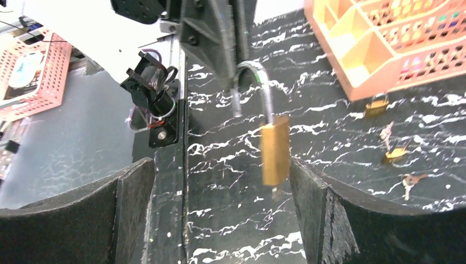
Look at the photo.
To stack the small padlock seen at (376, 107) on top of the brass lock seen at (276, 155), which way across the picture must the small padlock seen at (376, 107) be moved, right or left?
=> left
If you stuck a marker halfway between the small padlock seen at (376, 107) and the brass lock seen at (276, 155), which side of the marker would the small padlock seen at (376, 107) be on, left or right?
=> right
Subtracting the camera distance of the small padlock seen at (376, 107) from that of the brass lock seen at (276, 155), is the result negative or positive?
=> negative
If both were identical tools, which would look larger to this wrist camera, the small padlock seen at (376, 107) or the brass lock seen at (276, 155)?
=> the brass lock
